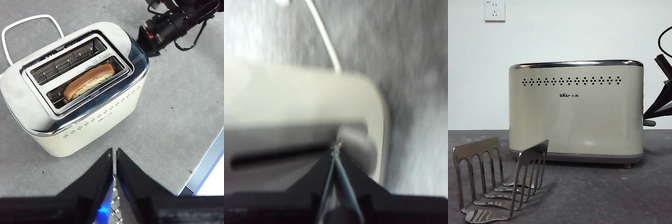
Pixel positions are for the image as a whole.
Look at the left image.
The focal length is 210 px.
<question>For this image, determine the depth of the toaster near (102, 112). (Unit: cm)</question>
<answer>36.5 cm</answer>
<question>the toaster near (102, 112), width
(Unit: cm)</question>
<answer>25.1 cm</answer>
